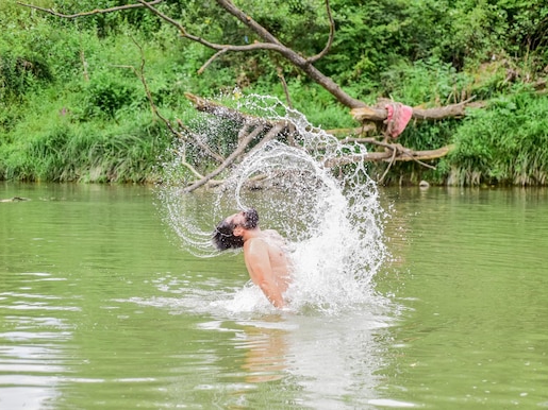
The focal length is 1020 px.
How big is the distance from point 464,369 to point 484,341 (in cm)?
93

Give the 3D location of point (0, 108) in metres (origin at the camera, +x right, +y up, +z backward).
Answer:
(-7.98, 2.81, -30.05)

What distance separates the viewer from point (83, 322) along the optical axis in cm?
788

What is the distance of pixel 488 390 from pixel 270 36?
1566 centimetres

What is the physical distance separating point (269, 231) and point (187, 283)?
55.6 inches

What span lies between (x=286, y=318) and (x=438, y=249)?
489cm

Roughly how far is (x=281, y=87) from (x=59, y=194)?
817 centimetres

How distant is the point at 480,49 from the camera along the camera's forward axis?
90.4ft

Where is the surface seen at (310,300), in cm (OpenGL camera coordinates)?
(31, -83, -889)

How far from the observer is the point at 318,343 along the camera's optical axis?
7.12 m

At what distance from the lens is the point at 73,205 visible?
756 inches

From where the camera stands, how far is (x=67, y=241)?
527 inches

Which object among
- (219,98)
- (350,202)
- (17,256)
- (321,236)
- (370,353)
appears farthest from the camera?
(219,98)

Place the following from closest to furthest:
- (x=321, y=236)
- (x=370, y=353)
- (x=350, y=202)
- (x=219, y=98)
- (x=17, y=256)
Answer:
(x=370, y=353) < (x=321, y=236) < (x=17, y=256) < (x=350, y=202) < (x=219, y=98)

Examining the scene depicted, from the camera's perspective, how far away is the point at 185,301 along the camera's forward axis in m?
9.01

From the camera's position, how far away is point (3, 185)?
25.4 metres

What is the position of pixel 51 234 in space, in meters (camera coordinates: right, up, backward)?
(-3.08, -0.41, -14.25)

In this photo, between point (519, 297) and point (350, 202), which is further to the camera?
point (350, 202)

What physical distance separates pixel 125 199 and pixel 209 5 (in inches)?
374

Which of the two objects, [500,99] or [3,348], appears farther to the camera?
[500,99]

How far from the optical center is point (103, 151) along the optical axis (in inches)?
1039

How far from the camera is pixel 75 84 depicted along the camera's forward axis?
101 ft
